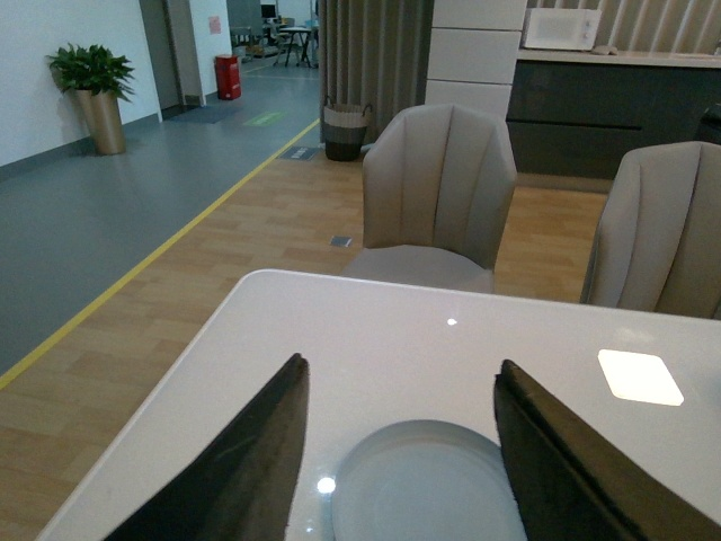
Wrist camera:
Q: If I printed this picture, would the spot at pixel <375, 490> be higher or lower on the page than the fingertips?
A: lower
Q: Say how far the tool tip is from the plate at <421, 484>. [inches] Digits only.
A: 16.2
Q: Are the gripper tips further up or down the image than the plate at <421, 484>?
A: up
